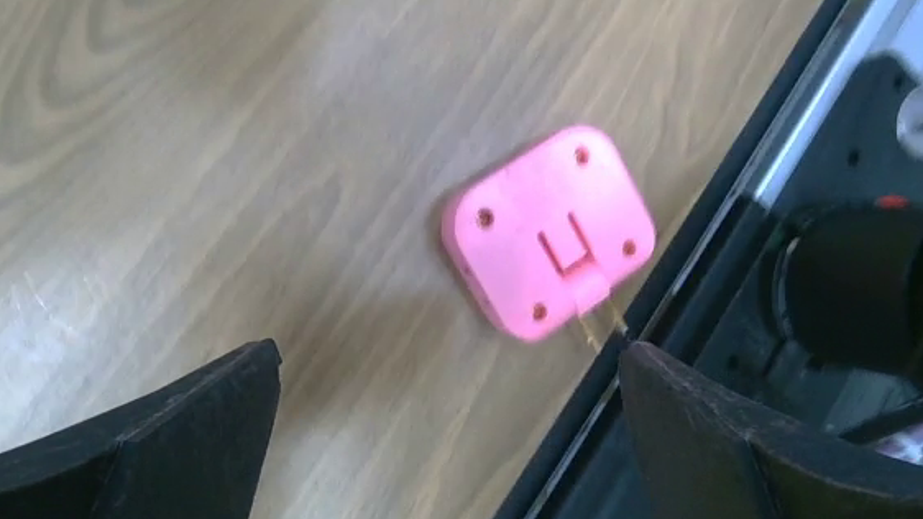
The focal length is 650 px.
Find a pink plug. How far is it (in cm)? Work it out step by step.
Location: (551, 230)
Edges: (468, 287), (637, 187)
Size in the image = √((637 - 468)² + (287 - 187)²) = 196 px
True size ≈ 6.8 cm
Distance from the camera = focal length · true size / size in the image = 650 · 6.8 / 196 = 22.6 cm
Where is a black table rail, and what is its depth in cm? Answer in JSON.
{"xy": [718, 289], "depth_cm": 25.3}
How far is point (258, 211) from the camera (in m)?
0.197
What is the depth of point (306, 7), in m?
0.197
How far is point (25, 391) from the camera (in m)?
0.179
